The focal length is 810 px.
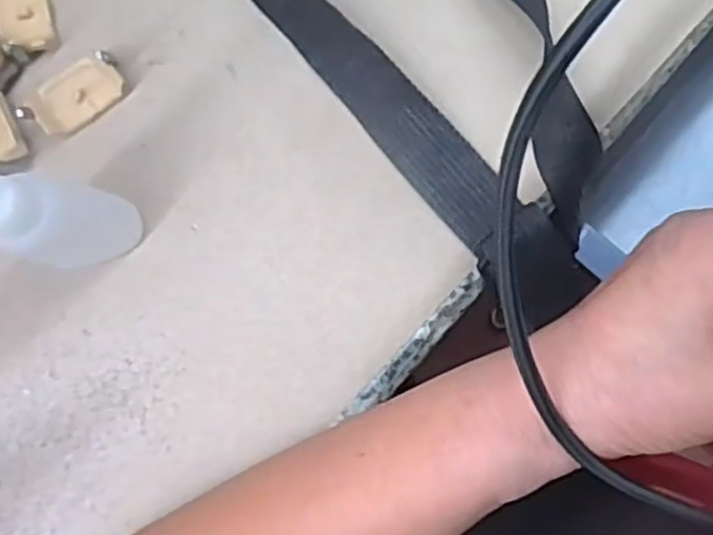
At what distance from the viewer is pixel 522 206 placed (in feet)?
0.90

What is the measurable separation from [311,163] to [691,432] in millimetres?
156

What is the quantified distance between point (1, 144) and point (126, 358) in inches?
3.45

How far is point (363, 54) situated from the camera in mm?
282

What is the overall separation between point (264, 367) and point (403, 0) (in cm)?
13.9

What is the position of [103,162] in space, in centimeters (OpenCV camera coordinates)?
(-8.7, -3.8, 30.3)

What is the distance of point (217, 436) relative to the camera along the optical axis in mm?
292

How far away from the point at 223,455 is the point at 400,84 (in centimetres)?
14.0

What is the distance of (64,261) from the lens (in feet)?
0.97

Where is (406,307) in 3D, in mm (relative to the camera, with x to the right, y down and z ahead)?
(18, 14, 282)

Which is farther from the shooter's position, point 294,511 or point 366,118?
point 366,118

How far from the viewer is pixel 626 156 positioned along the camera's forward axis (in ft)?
1.69

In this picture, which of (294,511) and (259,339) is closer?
(294,511)

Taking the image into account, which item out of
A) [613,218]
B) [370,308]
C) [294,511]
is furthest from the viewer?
[613,218]

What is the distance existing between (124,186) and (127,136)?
20mm

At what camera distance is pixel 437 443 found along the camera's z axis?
23.9cm

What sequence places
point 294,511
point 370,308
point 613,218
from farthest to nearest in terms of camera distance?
point 613,218 > point 370,308 > point 294,511

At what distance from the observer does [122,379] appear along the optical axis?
0.30 meters

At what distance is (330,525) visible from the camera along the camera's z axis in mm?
239

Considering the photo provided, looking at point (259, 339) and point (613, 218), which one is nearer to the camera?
point (259, 339)

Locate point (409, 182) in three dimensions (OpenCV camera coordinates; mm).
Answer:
(19, -30, 286)

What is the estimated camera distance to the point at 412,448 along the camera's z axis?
0.24m

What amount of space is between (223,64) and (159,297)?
0.09 m
